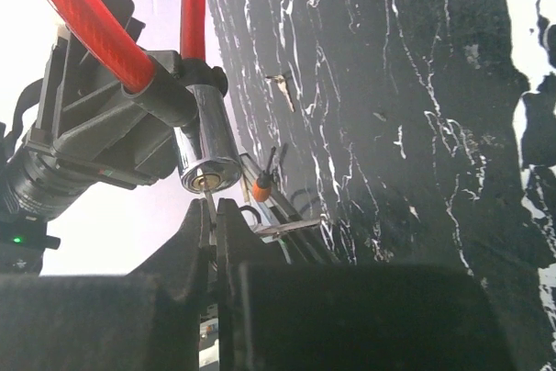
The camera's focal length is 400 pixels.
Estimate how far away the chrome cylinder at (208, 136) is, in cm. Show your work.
Physical size ≈ 2.3 cm
Edge pixels: (175, 146), (231, 130)
Size in pixels = √((231 − 175)² + (146 − 130)²) = 58 px
Distance = focal length × physical size ÷ size in pixels = 400 × 2.3 ÷ 58 = 15.9 cm
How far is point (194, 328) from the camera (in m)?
0.05
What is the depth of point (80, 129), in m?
0.20
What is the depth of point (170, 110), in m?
0.15
